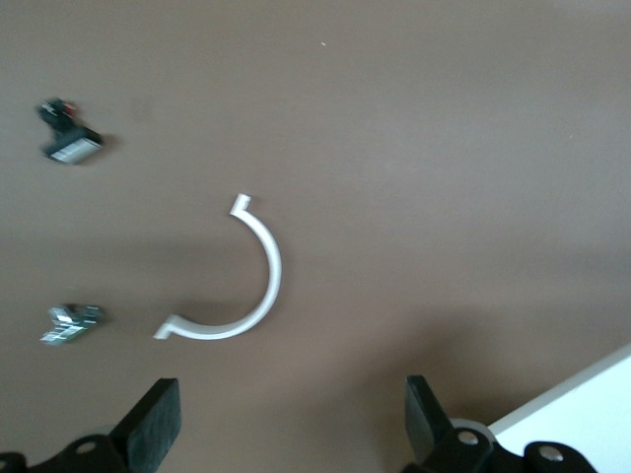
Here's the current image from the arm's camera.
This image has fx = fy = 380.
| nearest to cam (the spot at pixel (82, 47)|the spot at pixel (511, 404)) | spot at pixel (82, 47) |
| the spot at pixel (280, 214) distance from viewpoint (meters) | 0.45 |
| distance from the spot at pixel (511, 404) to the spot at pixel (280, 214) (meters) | 0.40 |
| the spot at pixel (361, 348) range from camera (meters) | 0.48 |
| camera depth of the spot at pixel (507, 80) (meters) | 0.46 |
